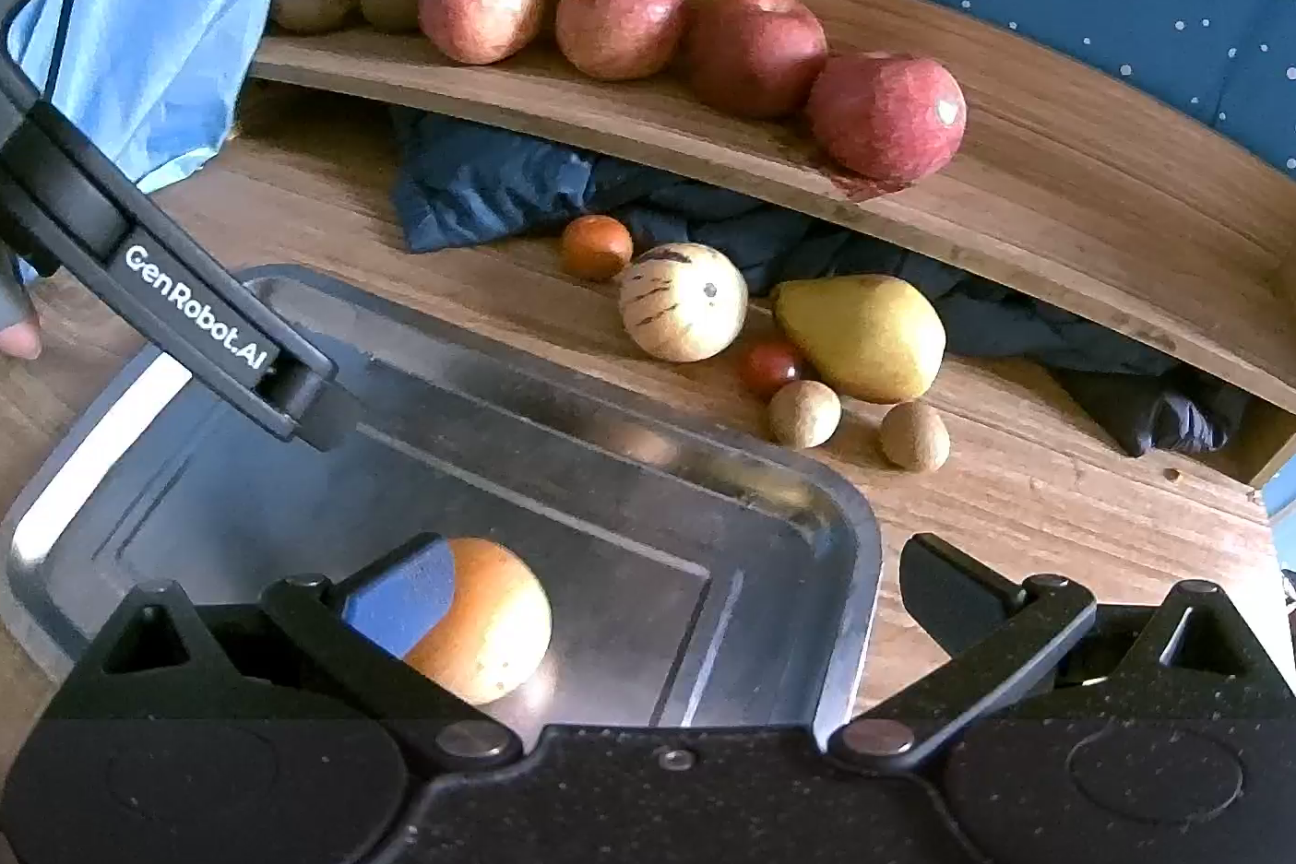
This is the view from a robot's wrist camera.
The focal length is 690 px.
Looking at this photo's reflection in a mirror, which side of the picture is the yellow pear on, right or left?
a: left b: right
a
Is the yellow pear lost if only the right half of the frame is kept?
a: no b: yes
a
